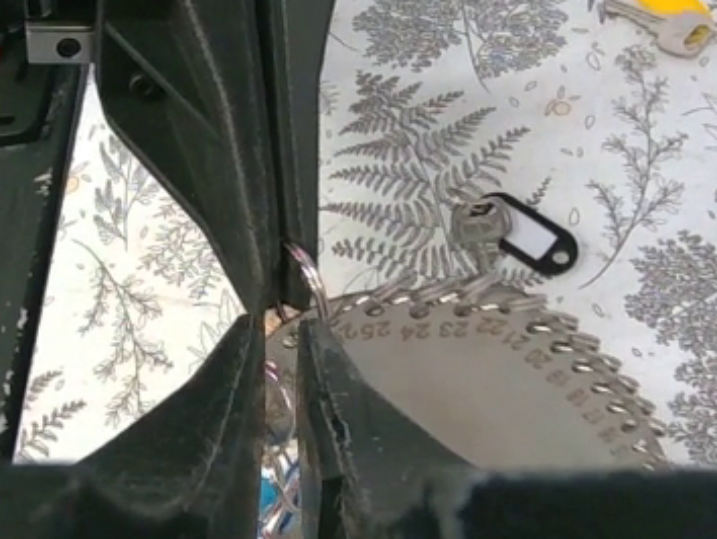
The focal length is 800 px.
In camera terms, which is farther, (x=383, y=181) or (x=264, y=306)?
(x=383, y=181)

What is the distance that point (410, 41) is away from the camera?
0.401m

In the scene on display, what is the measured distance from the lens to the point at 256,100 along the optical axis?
0.150m

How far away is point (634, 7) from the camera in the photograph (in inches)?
15.44

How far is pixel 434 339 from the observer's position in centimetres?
16.3

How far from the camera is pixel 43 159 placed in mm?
394

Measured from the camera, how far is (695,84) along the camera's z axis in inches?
14.44

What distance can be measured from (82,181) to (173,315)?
0.312 feet

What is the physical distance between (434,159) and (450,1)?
0.101 metres

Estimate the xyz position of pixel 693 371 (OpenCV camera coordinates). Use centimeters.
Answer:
(12.3, 3.7, 30.5)

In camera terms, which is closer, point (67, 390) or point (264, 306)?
point (264, 306)

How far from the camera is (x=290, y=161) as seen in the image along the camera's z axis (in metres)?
0.154

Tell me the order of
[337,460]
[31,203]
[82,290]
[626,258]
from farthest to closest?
[31,203]
[82,290]
[626,258]
[337,460]

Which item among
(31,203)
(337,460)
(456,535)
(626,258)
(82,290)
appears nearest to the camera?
(456,535)

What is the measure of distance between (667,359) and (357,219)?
0.136 m

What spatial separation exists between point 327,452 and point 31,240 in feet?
1.063

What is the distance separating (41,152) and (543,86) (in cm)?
25.3

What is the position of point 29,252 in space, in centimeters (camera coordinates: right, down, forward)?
(-15.8, -0.8, 36.7)

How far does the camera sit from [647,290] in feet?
1.057

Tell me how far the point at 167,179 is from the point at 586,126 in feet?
0.781

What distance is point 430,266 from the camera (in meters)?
0.339

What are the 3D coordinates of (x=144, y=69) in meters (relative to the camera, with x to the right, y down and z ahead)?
(-0.052, -0.049, 0.188)

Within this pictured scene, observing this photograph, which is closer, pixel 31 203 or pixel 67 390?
pixel 67 390
